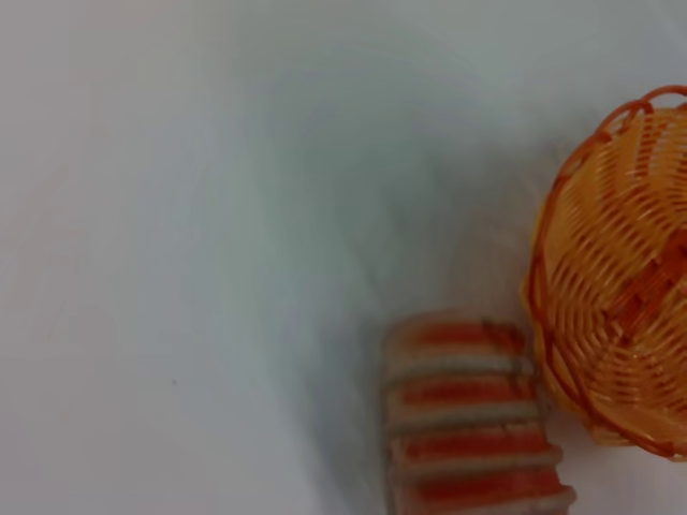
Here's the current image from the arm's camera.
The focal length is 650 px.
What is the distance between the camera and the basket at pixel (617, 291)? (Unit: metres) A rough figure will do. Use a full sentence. From where the picture was taken, the basket at pixel (617, 291) is about 0.27 metres away.
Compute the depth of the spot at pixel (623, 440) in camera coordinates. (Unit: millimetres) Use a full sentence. Seen from the camera, the spot at pixel (623, 440) lies at a depth of 223 millimetres.
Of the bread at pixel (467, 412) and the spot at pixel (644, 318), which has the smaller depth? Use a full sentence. Of the spot at pixel (644, 318) and the bread at pixel (467, 412), the one nearer the lens is the bread at pixel (467, 412).
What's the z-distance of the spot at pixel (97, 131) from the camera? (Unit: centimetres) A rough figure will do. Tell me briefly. The depth of the spot at pixel (97, 131) is 25 centimetres.
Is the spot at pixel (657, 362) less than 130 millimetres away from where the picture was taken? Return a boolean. false
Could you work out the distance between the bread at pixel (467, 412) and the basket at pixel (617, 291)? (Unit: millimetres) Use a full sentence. Taking depth into account, the bread at pixel (467, 412) and the basket at pixel (617, 291) are 103 millimetres apart.
